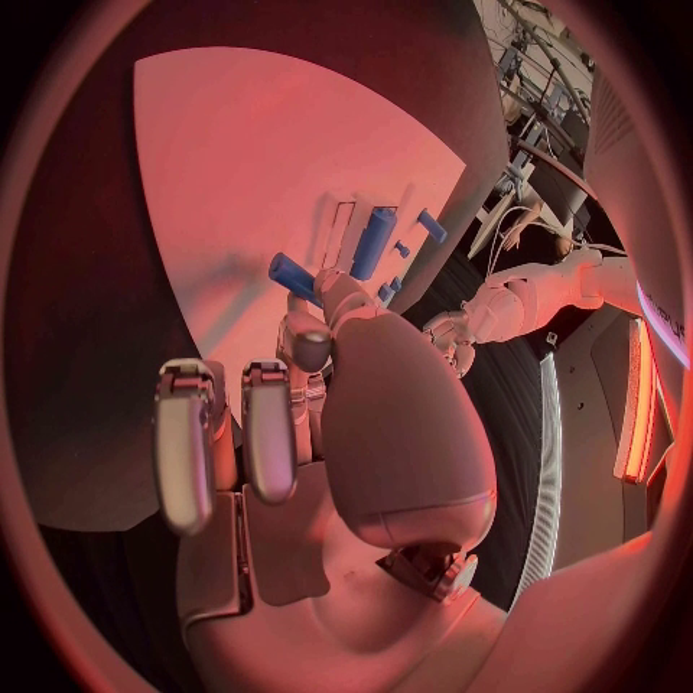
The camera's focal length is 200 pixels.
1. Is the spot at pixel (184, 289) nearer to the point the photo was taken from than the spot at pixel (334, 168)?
yes
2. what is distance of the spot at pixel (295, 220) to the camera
The z-distance from the camera to the spot at pixel (295, 220) is 12.3 cm.
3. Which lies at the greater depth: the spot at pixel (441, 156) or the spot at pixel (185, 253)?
Of the spot at pixel (441, 156) and the spot at pixel (185, 253), the one sitting further away is the spot at pixel (441, 156).
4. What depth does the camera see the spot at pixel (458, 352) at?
Seen from the camera, the spot at pixel (458, 352) lies at a depth of 35.9 cm.
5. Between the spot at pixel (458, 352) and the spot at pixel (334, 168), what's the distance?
The vector from the spot at pixel (458, 352) to the spot at pixel (334, 168) has a length of 36.7 cm.
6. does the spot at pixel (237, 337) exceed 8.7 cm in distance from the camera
yes
